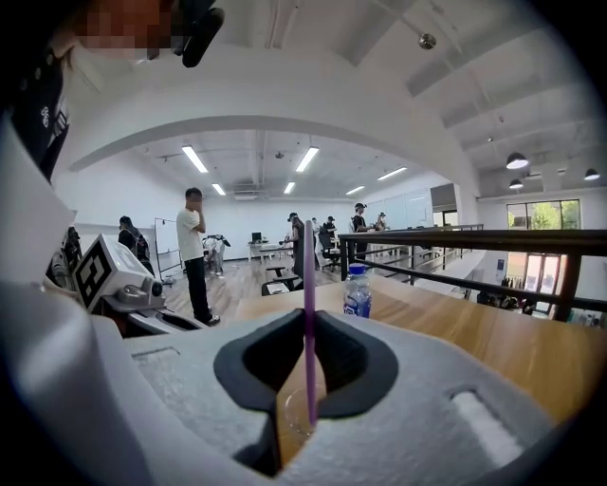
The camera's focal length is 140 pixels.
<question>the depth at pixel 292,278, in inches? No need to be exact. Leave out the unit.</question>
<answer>53</answer>
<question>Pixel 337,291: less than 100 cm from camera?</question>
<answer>yes</answer>
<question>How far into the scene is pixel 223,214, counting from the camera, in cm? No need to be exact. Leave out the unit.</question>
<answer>537</answer>
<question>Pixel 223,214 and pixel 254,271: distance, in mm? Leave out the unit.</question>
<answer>2950</answer>
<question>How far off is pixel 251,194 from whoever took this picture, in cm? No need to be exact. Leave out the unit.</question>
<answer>558</answer>
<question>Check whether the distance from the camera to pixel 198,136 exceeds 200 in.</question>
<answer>no</answer>
